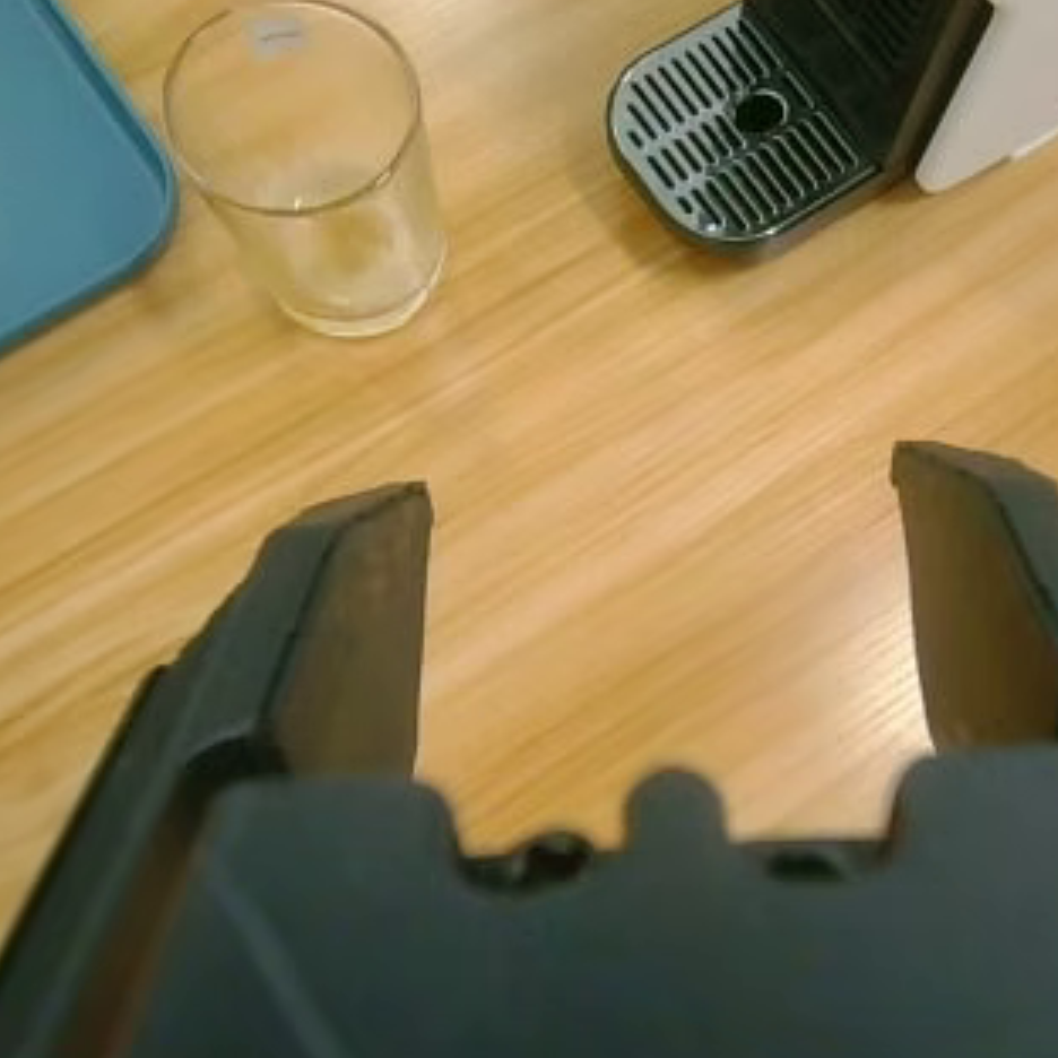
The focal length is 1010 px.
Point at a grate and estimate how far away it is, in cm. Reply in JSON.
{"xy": [730, 144], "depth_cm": 35.9}
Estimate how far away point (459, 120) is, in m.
0.379
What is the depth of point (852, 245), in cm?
37.7
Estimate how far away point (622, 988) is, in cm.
5.0
